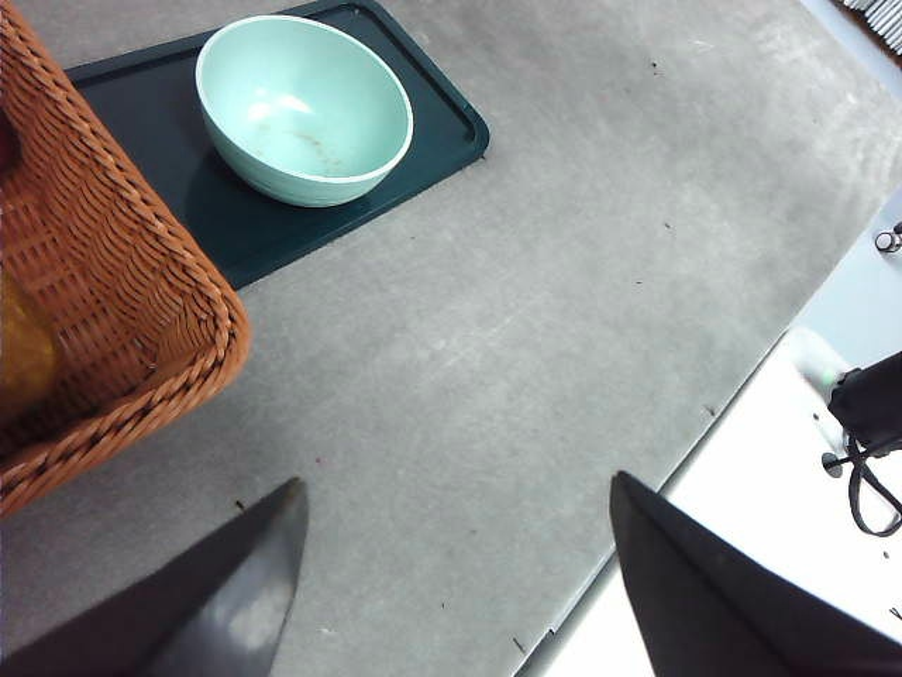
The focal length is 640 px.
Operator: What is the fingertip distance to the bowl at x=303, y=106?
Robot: 0.367m in a straight line.
